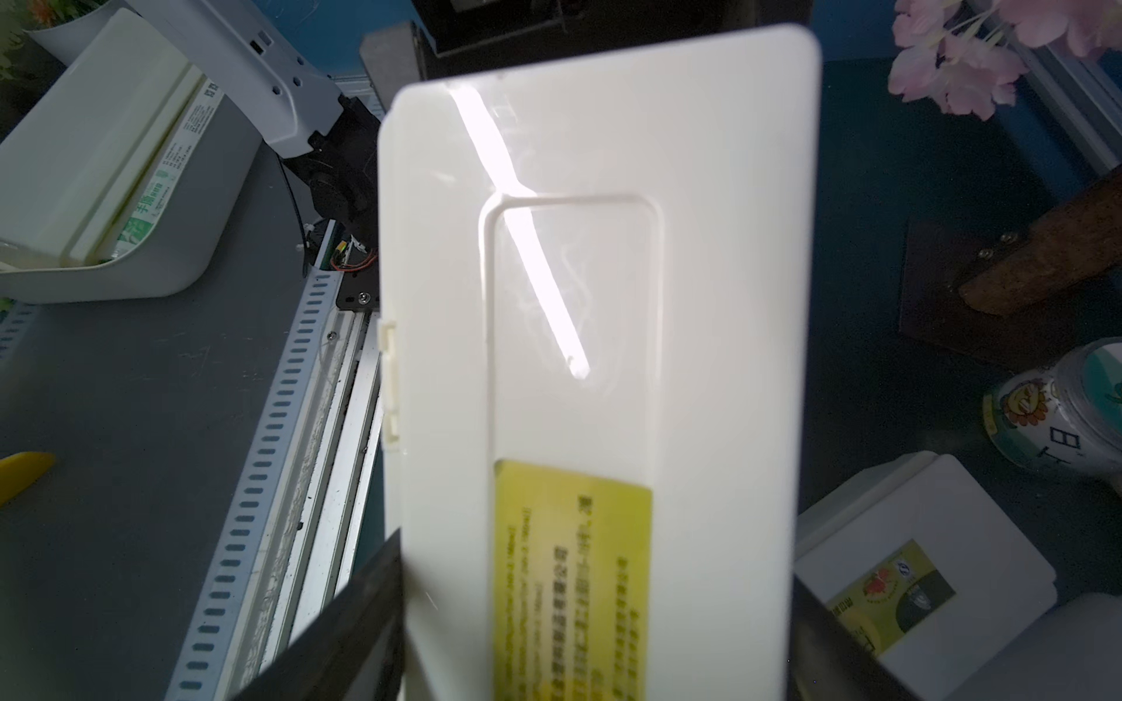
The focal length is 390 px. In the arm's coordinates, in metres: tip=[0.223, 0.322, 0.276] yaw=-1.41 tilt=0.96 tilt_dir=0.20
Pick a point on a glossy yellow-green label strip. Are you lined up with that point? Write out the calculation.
Glossy yellow-green label strip: at (570, 580)
Where the gripper would land, going straight down: (563, 556)
Error right in the image: about 0.002 m
Error up in the image: about -0.003 m
Image right, in the arm's axes = (cos(yaw), sin(yaw)) = (cos(-1.41), sin(-1.41)) = (0.160, -0.987)
Image up, in the arm's axes = (-sin(yaw), cos(yaw)) = (0.987, 0.160)
Move = error right * image right + error up * image up = 0.002 * (0.160, -0.987) + (-0.003) * (0.987, 0.160) = (-0.003, -0.002) m
Goal = tip + move = (0.223, 0.322) + (-0.003, -0.002) = (0.220, 0.320) m
Length of the move = sqrt((-0.003)^2 + (-0.002)^2) = 0.004 m
Lined up (within 0.02 m)? 0.004 < 0.02, so yes
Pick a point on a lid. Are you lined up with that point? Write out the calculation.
Lid: at (598, 191)
Where the gripper would land, going straight down: (563, 556)
Error right in the image: about 0.008 m
Error up in the image: about 0.049 m
Image right, in the arm's axes = (cos(yaw), sin(yaw)) = (cos(-1.41), sin(-1.41)) = (0.160, -0.987)
Image up, in the arm's axes = (-sin(yaw), cos(yaw)) = (0.987, 0.160)
Move = error right * image right + error up * image up = 0.008 * (0.160, -0.987) + 0.049 * (0.987, 0.160) = (0.050, 0.000) m
Goal = tip + move = (0.223, 0.322) + (0.050, 0.000) = (0.273, 0.322) m
Length of the move = sqrt(0.050^2 + 0.000^2) = 0.050 m
Lined up (within 0.02 m)? 0.050 >= 0.02, so no
